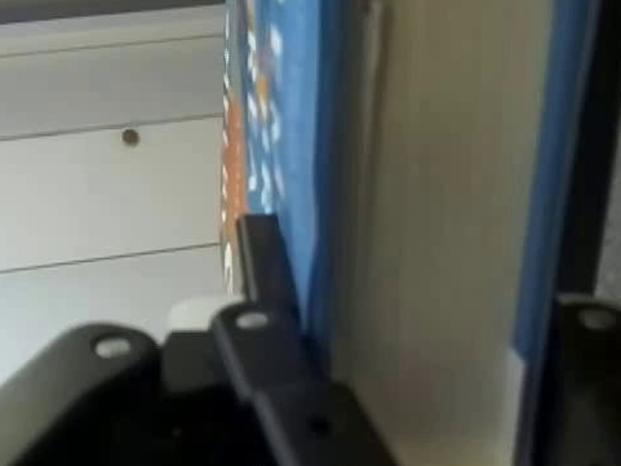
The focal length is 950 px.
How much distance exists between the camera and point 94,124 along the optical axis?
312.4cm

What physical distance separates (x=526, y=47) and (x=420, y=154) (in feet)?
0.061

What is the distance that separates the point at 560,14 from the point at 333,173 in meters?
0.034

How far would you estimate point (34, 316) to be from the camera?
9.202ft

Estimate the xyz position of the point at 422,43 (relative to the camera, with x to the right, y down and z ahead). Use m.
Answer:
(0.014, -0.024, 0.119)

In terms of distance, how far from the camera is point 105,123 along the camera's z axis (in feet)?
10.275

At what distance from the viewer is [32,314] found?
280.7cm

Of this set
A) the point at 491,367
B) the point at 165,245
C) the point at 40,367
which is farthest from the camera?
the point at 165,245

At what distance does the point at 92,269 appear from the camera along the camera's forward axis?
290.5 centimetres

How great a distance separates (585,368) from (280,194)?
58mm

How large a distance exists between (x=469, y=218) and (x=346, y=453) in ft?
0.142

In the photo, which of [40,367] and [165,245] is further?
[165,245]

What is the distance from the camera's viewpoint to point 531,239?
0.419 feet

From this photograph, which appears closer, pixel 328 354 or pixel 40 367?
pixel 40 367

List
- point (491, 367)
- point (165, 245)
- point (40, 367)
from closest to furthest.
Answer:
point (40, 367), point (491, 367), point (165, 245)

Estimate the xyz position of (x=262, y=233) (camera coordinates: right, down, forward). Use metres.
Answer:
(-0.008, 0.000, 0.156)

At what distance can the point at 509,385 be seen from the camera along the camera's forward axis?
0.135 meters

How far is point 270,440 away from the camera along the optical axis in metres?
0.097

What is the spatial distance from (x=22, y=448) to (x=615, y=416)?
62 mm

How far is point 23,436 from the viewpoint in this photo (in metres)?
0.100

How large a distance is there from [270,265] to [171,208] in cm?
293.1

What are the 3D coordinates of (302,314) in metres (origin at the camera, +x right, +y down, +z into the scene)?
(-0.001, 0.011, 0.136)

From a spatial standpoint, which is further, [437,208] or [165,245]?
[165,245]
